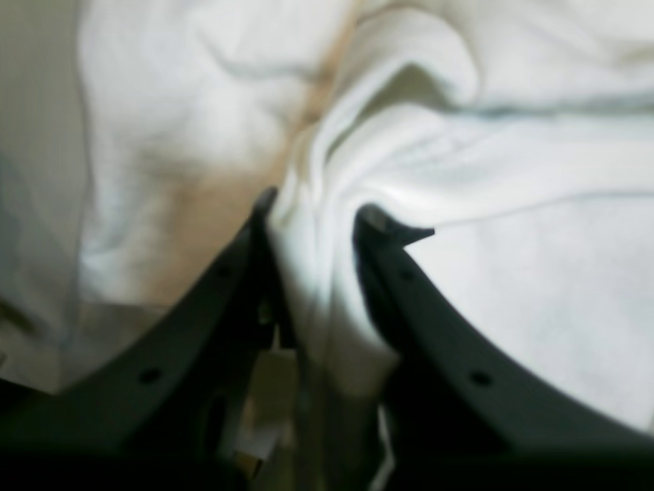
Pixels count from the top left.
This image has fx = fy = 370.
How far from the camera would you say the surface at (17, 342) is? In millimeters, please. ~210 mm
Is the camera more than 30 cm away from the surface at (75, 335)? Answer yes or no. no
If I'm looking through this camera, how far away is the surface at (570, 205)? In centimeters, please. ~14.0 cm
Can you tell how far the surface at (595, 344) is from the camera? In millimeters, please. ~148 mm
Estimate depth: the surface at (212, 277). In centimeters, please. ~8.2 cm
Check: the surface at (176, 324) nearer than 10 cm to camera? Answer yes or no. yes
